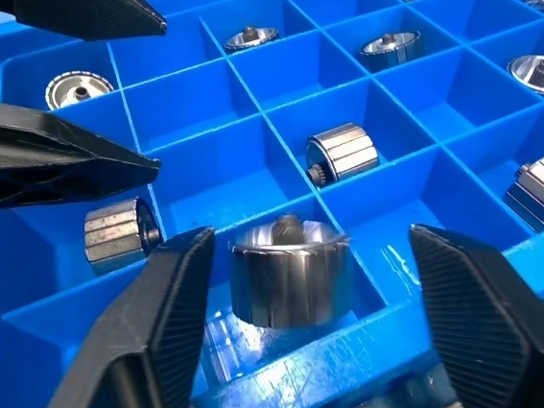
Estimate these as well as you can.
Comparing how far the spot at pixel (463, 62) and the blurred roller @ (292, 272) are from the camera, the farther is the spot at pixel (463, 62).
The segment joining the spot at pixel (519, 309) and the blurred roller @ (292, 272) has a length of five centimetres.
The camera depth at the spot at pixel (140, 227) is fourteen centimetres.
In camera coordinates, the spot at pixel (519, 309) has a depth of six centimetres.
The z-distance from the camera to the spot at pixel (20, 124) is nine centimetres.
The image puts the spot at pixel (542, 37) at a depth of twenty centimetres.
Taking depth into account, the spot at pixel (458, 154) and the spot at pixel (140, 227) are thirteen centimetres apart.
